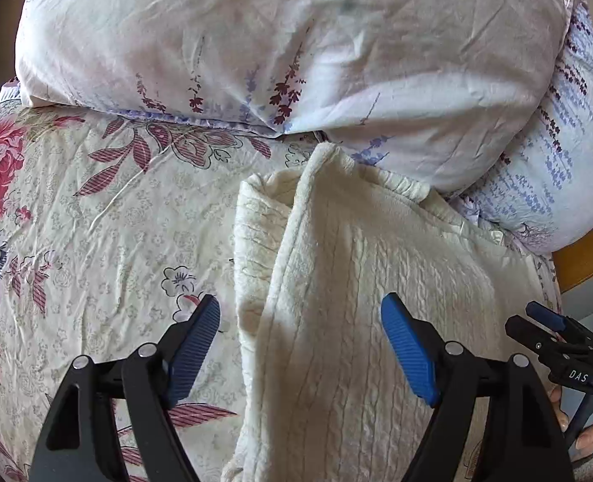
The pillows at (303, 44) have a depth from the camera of 117 mm.
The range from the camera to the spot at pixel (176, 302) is 126 mm.
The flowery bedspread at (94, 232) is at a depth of 121 mm.
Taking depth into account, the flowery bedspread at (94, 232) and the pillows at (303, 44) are 168 mm apart.
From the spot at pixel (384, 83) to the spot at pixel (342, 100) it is 30 mm.
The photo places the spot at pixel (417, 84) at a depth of 131 mm.
